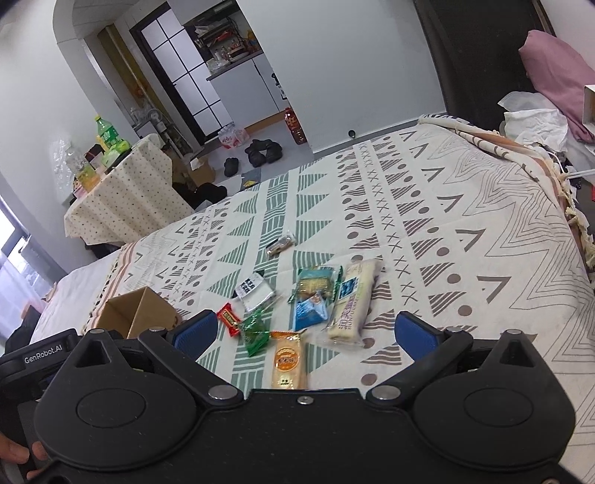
- depth reading for the surface at (x=213, y=126): 3047 millimeters
- the surface at (x=452, y=294) or the surface at (x=238, y=357) farther away: The surface at (x=238, y=357)
- further back: the surface at (x=388, y=352) or the surface at (x=372, y=102): The surface at (x=372, y=102)
- the surface at (x=477, y=293) depth value: 267 millimeters
- Distance (the surface at (x=238, y=357), the surface at (x=372, y=102)): 1482 millimeters
